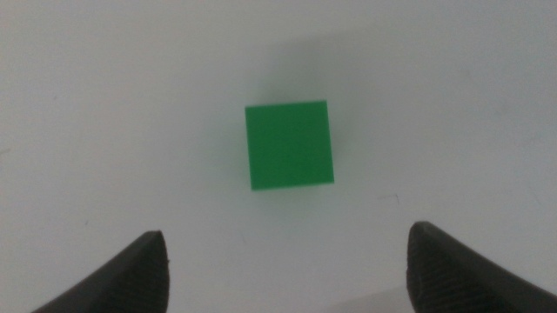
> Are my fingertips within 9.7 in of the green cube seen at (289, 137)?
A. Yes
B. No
A
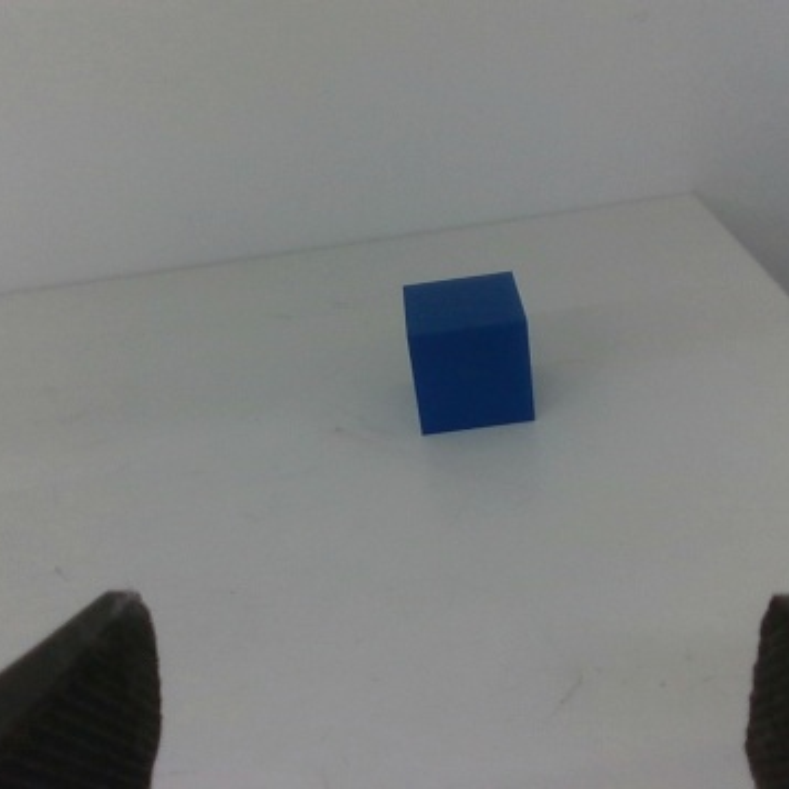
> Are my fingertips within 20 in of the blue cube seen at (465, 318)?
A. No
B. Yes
B
